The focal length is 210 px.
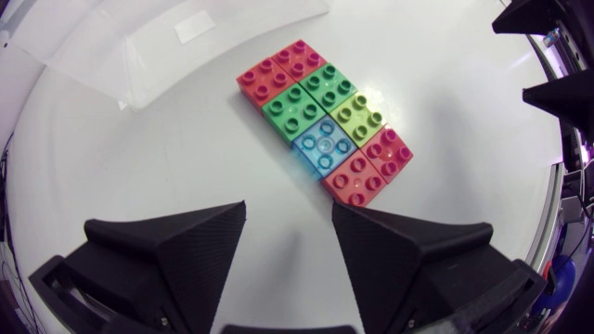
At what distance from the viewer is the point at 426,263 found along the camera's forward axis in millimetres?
38

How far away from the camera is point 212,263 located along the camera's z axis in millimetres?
65

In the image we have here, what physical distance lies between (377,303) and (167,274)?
0.215ft

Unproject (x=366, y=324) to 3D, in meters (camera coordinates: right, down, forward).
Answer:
(0.030, 0.066, 0.056)

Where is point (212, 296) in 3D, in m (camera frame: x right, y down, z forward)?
(-0.029, 0.055, 0.062)

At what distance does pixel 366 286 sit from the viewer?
6.3 cm

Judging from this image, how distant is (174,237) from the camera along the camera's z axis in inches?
1.77

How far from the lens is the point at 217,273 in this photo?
0.226 feet

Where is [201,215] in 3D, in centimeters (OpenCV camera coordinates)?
(-3.1, 2.3, 6.8)

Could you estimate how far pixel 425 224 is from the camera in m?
0.056

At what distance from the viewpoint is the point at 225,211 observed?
80mm

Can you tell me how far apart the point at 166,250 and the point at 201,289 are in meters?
0.027

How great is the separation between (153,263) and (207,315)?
1.57 inches

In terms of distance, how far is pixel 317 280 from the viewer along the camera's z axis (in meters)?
0.141

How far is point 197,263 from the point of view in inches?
2.13

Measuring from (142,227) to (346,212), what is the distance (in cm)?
8.2
